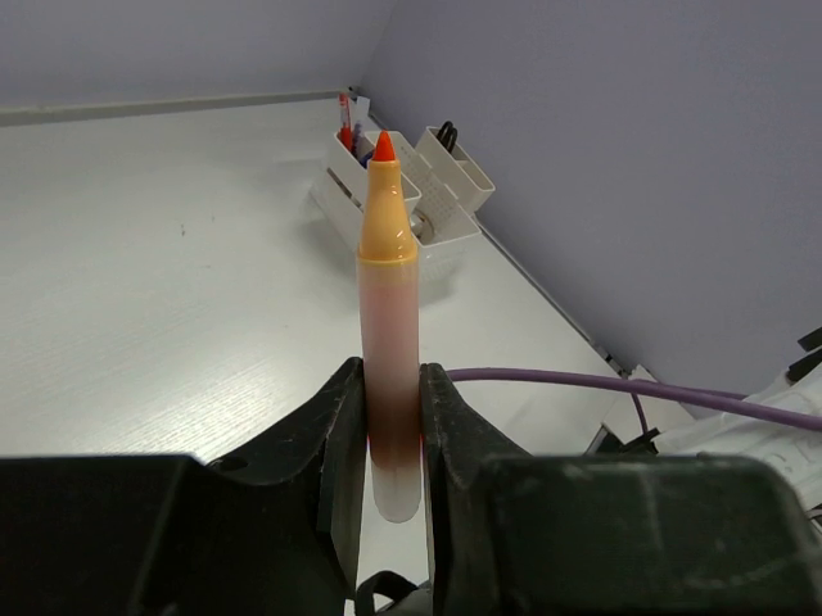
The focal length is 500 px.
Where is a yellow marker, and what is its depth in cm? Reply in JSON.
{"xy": [387, 256], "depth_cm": 11.1}
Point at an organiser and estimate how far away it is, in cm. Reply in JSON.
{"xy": [446, 186], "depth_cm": 67.9}
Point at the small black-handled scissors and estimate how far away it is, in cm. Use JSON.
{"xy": [446, 135], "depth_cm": 68.7}
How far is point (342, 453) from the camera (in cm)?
8.0
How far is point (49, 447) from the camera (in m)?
0.375
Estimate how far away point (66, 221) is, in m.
0.494
